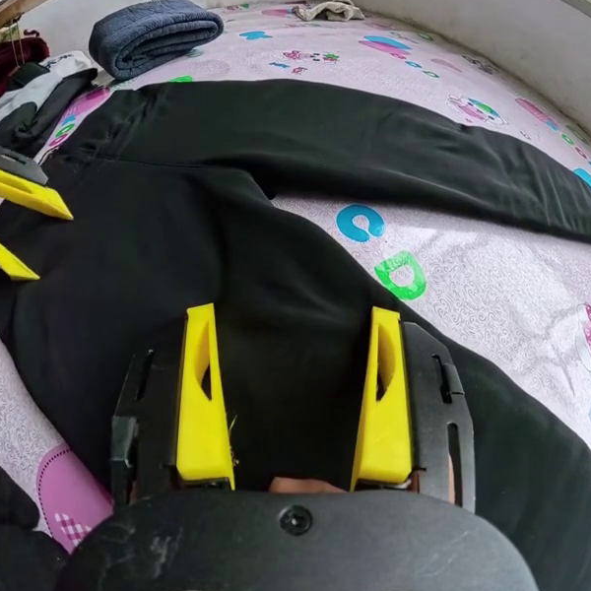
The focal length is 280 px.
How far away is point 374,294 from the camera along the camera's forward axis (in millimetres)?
428

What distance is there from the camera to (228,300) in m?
0.432

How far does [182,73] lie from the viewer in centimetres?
101.1

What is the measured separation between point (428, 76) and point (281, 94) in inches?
38.43

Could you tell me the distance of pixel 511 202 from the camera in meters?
0.592

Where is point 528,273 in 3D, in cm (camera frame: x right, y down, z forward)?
(56.8, -6.0, 53.4)

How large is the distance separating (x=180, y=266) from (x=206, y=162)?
0.953ft

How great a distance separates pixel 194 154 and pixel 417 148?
1.909ft

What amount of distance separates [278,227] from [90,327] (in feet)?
1.221

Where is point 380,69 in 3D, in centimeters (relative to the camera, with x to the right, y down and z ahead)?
(41.5, -111.6, 106.8)

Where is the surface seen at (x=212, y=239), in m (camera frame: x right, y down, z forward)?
(-0.150, -0.101, 0.483)

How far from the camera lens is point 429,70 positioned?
3.789 ft

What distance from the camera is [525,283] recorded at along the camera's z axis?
521 millimetres

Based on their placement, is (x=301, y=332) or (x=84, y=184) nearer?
(x=301, y=332)

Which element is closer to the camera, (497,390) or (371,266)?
(497,390)

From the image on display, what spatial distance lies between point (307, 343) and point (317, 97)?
30.44 inches

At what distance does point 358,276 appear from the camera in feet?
1.459

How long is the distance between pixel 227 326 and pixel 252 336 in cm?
4.4

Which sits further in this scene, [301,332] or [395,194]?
[395,194]

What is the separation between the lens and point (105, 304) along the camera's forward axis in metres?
0.413

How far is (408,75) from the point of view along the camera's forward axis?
1.064 metres
